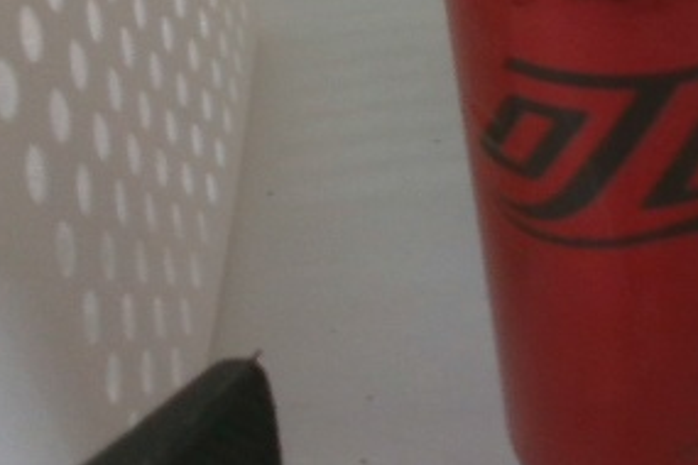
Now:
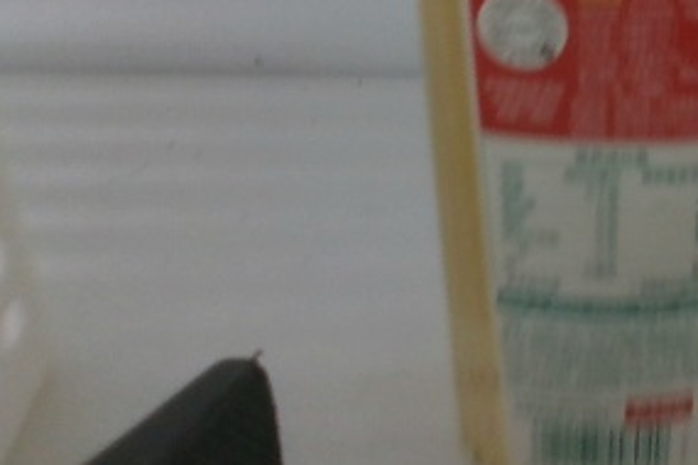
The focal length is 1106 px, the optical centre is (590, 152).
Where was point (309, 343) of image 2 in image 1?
[399, 16]
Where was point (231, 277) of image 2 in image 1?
out of view
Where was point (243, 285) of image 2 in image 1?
out of view
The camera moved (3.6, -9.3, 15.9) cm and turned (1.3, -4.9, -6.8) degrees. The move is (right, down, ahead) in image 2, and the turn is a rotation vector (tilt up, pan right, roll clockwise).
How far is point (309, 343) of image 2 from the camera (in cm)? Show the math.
In image 1: (399, 16)
Lens distortion: small
Without the rotation = (399, 16) rotated by (-1.3, 4.9, 6.8) degrees = (511, 27)
Disparity in y = 27 - 343 = -316 px
Pixels from centre = 27 - 152 = -125 px
Depth = (focal length × move down - pixels from centre × move ahead) / disparity = (1106 × (-9.3) - (-125) × 15.9) / (-316) = (-10285.8 - (-1987.5)) / (-316) = -8298.3 / (-316) = 26.3 cm
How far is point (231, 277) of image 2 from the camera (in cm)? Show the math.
In image 1: out of view, so can't triangulate
Depth ≈ 28.0 cm
